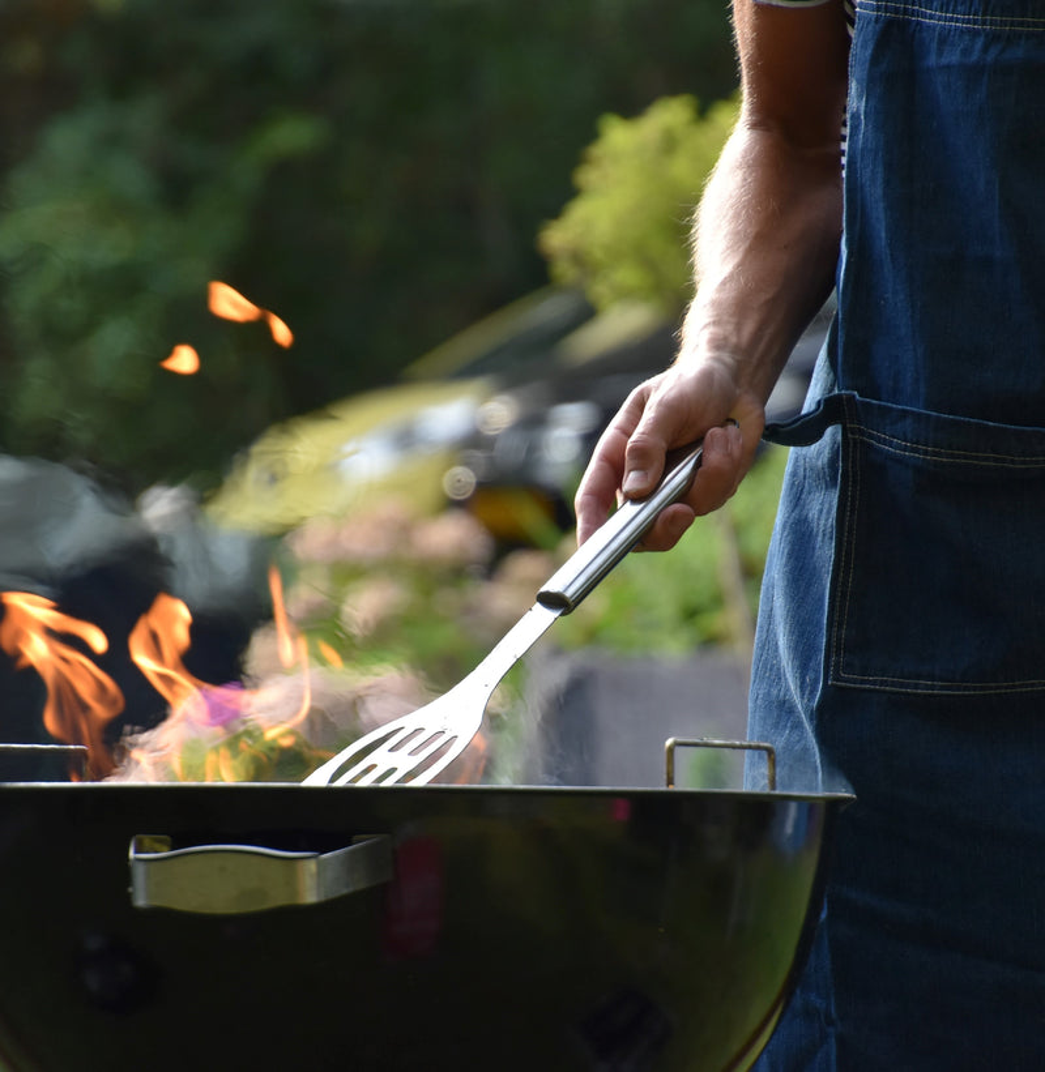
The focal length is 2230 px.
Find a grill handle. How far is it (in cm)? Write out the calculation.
Location: (250, 874)
Edge pixels: (132, 879), (391, 868)
Apparent span = √((391 - 132)² + (879 - 868)²) = 259 px
True span ≈ 15.2 cm
Distance = focal length × true span / apparent span = 2230 × 15.2 / 259 = 130.9 cm
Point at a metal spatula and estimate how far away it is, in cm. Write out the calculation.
Location: (468, 697)
Edge pixels: (303, 784), (699, 462)
Apparent span = √((699 - 303)² + (784 - 462)²) = 510 px
True span ≈ 34.8 cm
Distance = focal length × true span / apparent span = 2230 × 34.8 / 510 = 152.2 cm
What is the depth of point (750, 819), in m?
1.37
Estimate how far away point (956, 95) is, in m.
1.61
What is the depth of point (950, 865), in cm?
162.1
